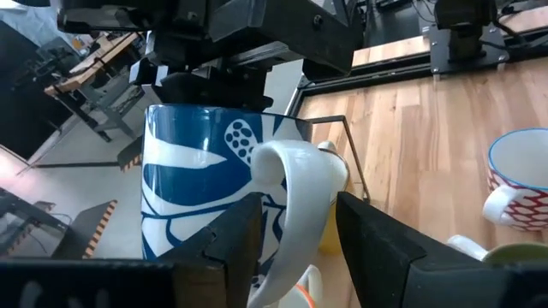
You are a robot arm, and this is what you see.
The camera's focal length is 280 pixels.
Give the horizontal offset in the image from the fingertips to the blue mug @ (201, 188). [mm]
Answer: 38 mm left
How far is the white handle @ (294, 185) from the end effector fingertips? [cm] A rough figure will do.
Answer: ~2 cm
